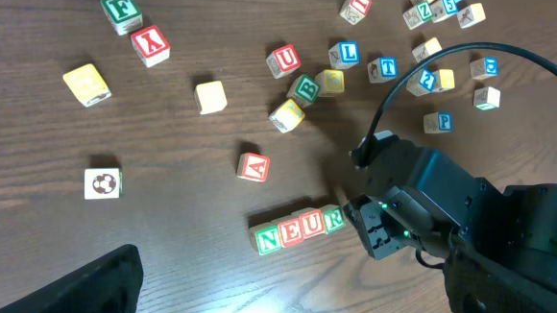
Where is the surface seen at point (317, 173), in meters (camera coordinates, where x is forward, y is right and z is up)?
(0.439, 0.055, -0.023)

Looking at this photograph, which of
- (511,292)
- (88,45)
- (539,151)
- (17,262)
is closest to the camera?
(511,292)

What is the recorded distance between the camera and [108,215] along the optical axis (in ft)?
1.145

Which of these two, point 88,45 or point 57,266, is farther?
point 88,45

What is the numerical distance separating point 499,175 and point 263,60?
1.610 feet

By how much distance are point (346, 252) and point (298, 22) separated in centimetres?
33.7

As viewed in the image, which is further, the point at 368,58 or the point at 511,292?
the point at 368,58

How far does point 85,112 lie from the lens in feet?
1.139

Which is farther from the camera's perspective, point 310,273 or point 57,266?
point 310,273

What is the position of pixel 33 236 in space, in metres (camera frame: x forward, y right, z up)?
(0.325, -0.249, -0.081)

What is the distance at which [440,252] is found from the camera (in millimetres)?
266

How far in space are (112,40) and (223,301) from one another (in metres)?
0.334

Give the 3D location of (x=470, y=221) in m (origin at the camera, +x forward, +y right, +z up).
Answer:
(0.220, 0.139, -0.047)

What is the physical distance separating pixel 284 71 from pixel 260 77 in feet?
0.124

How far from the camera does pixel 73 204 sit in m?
0.338

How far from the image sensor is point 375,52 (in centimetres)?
48.8

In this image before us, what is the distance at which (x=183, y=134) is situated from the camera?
38.1 centimetres

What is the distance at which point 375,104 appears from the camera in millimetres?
480

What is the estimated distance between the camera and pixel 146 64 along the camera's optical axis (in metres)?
0.363

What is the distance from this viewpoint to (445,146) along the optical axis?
526mm

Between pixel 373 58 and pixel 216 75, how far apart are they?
0.250 meters

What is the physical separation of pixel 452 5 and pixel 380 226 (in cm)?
41.8

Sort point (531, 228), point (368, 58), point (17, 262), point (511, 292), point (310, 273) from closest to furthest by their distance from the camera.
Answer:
point (511, 292) → point (531, 228) → point (17, 262) → point (310, 273) → point (368, 58)
